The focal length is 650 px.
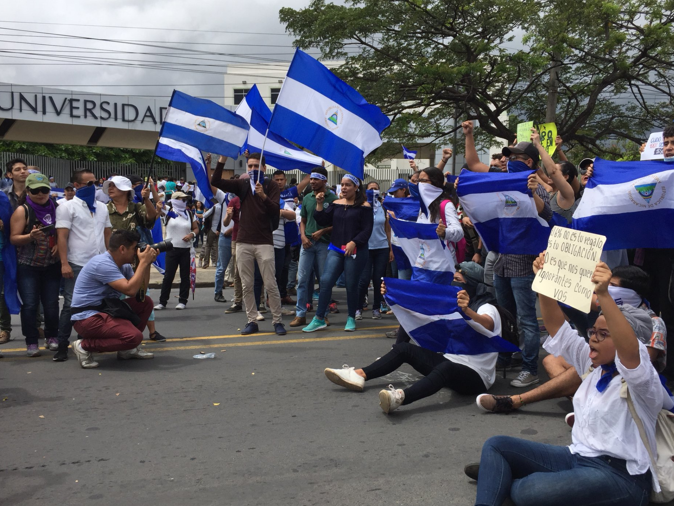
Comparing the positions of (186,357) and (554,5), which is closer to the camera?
(186,357)

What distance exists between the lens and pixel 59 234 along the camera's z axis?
6788mm

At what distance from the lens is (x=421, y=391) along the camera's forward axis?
16.3ft

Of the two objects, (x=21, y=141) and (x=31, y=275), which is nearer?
(x=31, y=275)

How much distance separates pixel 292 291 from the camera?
37.0 ft

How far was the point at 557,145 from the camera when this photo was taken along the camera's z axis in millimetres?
6958

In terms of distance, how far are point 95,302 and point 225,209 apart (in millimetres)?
4700

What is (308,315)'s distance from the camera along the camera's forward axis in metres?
9.50

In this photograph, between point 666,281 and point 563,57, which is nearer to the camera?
point 666,281

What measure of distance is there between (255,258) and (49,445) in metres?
3.99

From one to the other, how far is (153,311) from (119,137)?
2901 cm

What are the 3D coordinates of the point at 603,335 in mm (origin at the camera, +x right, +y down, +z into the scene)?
(1317, 407, 3193)

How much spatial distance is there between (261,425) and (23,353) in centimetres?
348

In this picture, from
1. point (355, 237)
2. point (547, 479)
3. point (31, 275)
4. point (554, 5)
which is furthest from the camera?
point (554, 5)

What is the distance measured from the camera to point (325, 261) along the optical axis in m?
8.43

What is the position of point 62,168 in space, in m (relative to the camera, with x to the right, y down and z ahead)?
(-13.34, -4.12, 31.88)

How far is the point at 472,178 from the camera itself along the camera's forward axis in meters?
6.03

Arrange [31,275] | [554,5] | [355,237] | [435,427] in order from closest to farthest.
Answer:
[435,427] → [31,275] → [355,237] → [554,5]

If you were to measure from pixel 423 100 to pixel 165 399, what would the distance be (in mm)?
14723

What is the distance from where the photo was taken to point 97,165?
3068cm

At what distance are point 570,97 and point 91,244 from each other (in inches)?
650

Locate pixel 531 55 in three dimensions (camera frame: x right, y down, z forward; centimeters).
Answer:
(514, -521, 1710)

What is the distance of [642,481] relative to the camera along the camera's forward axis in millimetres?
3120
